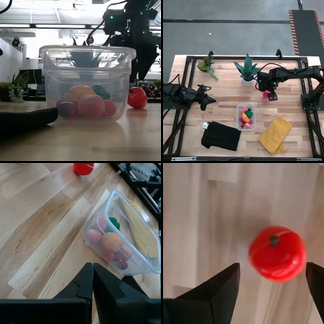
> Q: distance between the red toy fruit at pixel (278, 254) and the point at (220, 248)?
3.5 inches or so.
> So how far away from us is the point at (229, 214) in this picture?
7.1 inches, roughly.
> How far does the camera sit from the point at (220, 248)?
It's 7.5 inches away.
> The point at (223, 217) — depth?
Roughly 7.2 inches.
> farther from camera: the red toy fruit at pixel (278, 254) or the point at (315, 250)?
the point at (315, 250)
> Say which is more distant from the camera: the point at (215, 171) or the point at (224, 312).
It's the point at (215, 171).
